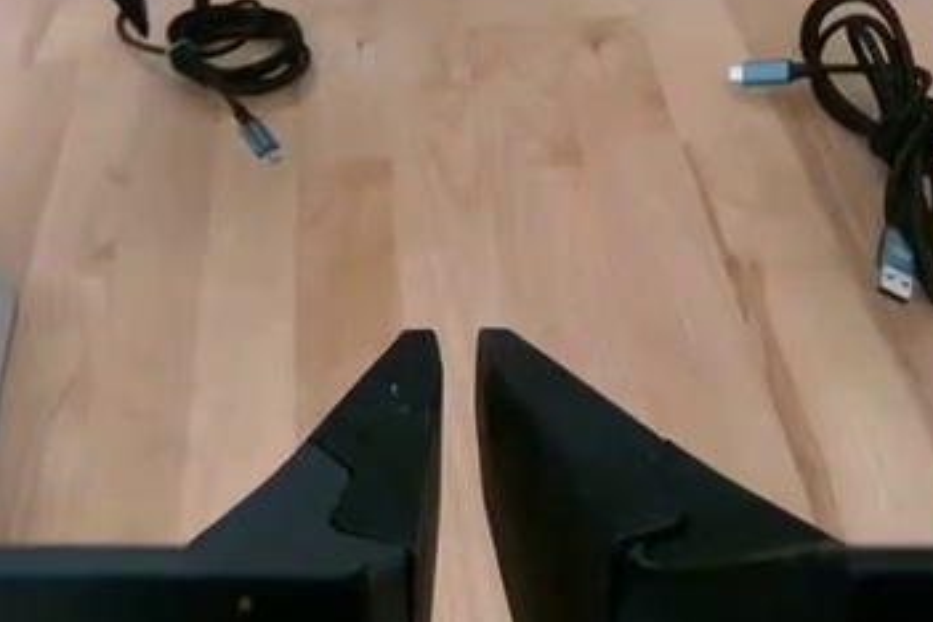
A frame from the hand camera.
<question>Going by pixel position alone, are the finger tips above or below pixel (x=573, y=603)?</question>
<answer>Above.</answer>
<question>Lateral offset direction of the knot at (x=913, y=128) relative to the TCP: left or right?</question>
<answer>Right.</answer>
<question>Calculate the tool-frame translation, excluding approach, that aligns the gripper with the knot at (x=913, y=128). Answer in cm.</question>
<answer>20.7 centimeters right, 2.5 centimeters down.</answer>
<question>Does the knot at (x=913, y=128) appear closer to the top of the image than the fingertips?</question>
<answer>Yes.</answer>
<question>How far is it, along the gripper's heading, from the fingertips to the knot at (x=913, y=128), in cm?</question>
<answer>25.0 centimeters.</answer>
